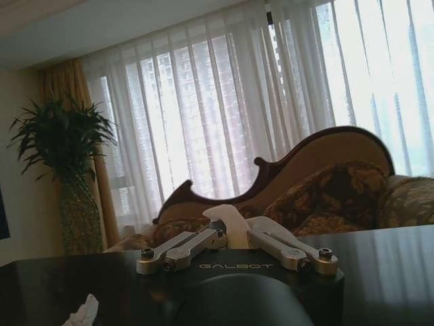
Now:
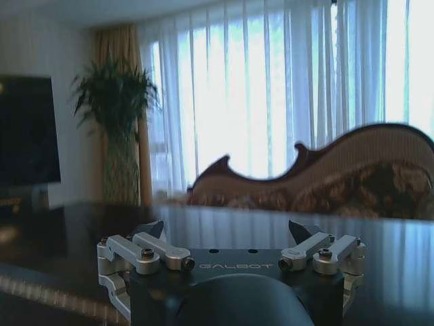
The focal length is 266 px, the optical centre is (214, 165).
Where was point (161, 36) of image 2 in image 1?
[108, 68]
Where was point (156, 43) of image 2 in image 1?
[104, 75]
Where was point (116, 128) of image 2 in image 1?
[68, 168]
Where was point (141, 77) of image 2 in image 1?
[89, 111]
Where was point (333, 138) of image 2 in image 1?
[291, 147]
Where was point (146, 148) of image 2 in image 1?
[106, 184]
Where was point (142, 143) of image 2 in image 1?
[101, 180]
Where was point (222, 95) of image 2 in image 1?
[177, 120]
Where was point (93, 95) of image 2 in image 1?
[38, 137]
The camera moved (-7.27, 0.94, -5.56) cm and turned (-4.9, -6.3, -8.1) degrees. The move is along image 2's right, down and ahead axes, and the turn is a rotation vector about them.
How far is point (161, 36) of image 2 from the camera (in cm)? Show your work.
In image 1: (108, 68)
Lens distortion: small
Corrected for the turn = (108, 68) rotated by (4.9, 6.3, 8.1) degrees = (153, 33)
Parallax in x = 153 - 161 = -8 px, too small to triangulate
Estimated depth ≈ 284.8 cm
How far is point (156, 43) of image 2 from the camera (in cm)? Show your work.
In image 1: (104, 75)
Lens distortion: small
Corrected for the turn = (104, 75) rotated by (4.9, 6.3, 8.1) degrees = (149, 40)
Parallax in x = 149 - 156 = -7 px, too small to triangulate
Estimated depth ≈ 287.9 cm
